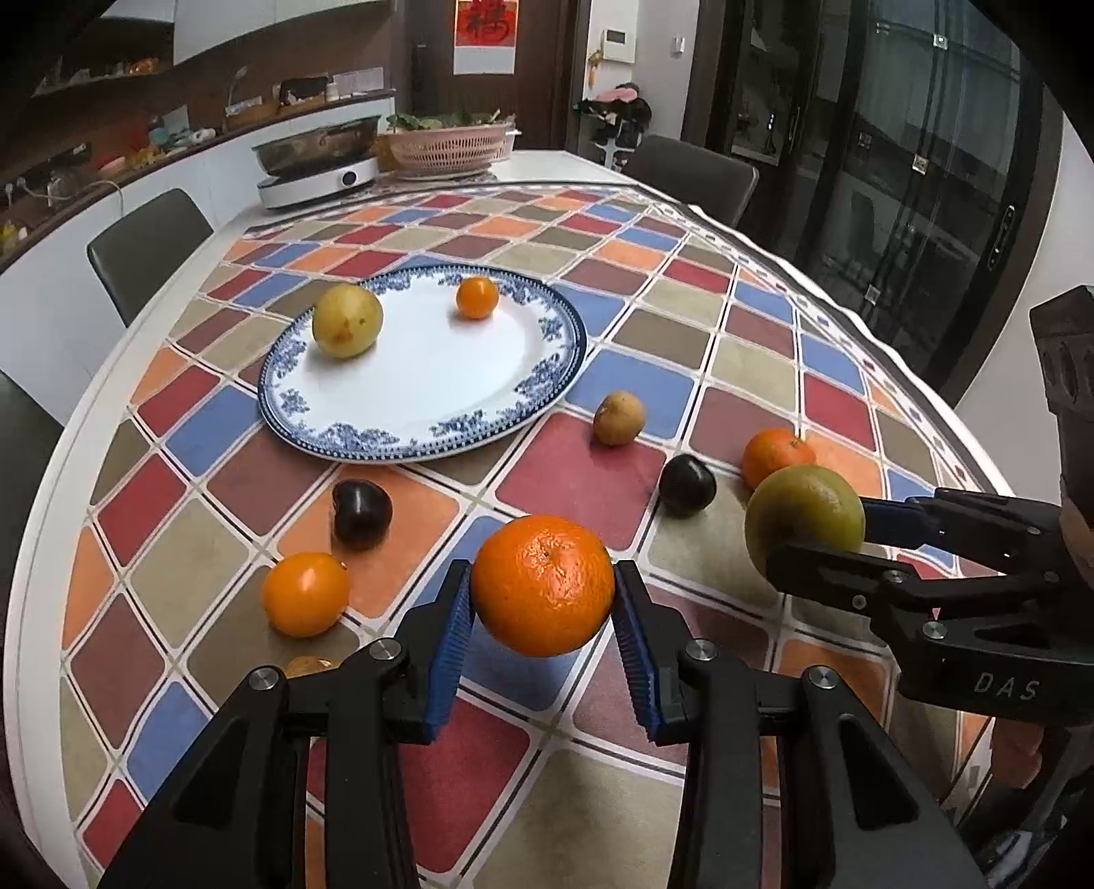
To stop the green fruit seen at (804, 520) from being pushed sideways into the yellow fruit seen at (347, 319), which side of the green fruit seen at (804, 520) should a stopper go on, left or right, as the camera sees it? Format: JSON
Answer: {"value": "left"}
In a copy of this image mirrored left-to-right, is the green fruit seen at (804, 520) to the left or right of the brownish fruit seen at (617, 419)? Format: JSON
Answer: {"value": "left"}
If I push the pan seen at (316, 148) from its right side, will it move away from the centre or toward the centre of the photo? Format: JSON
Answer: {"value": "away from the centre"}
